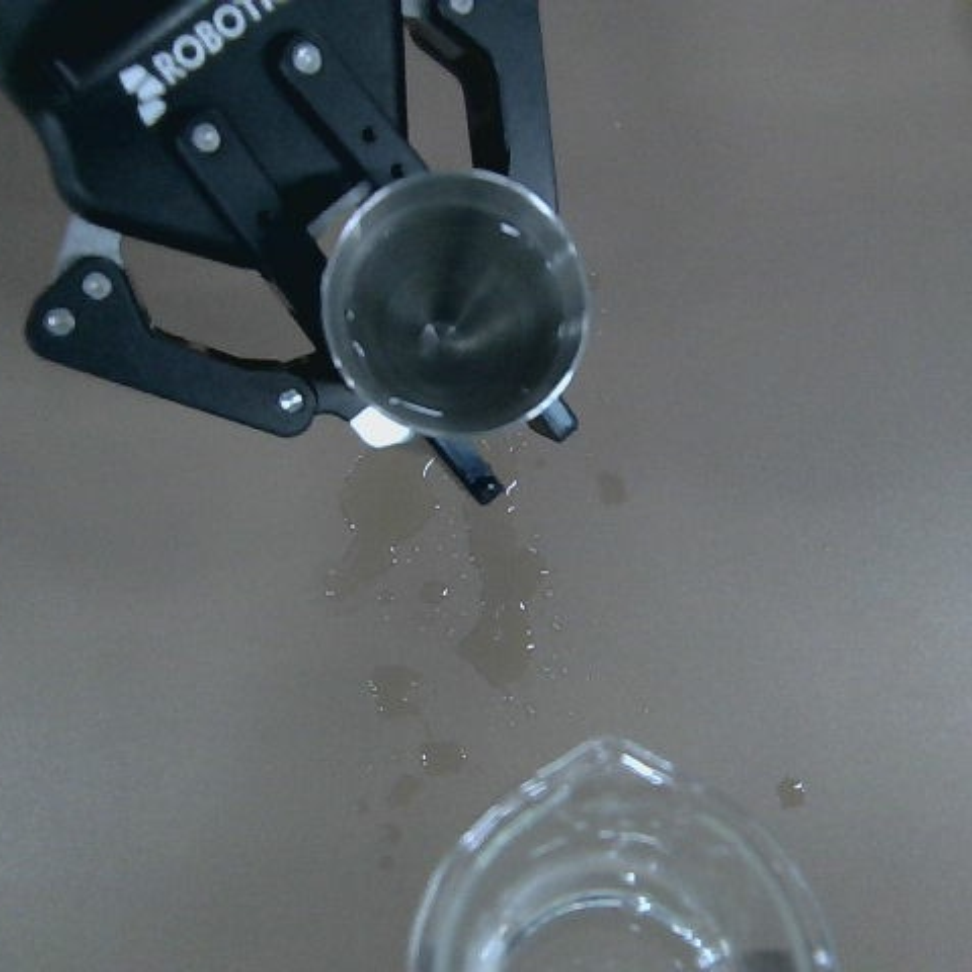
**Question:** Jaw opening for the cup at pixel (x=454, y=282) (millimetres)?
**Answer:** about 48 mm

